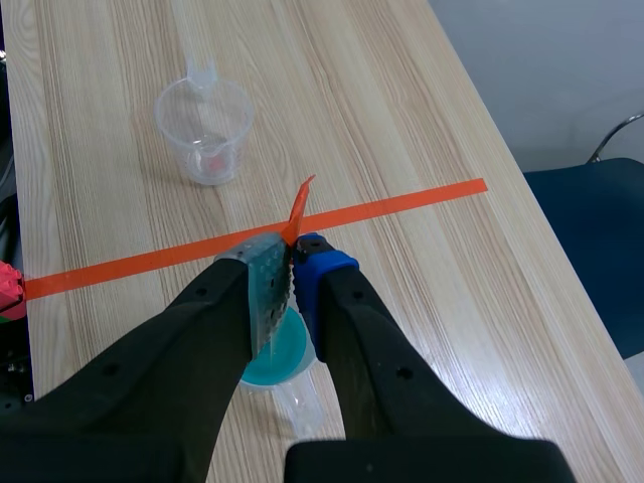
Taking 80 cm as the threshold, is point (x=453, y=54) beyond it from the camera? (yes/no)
no
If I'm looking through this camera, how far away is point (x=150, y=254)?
41.2 cm
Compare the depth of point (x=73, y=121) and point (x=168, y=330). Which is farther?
point (x=73, y=121)
